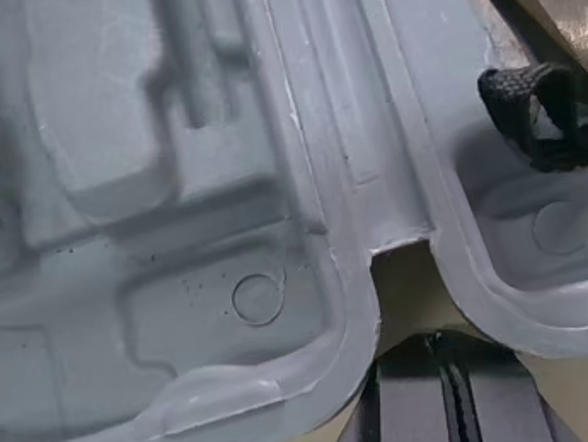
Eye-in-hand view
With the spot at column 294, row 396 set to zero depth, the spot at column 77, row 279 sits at 2.3cm.
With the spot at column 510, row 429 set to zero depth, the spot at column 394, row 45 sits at 2.4cm.
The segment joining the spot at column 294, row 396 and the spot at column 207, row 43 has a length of 5.6cm.
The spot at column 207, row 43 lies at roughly 10.6cm from the camera.
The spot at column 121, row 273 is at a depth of 10.2cm.
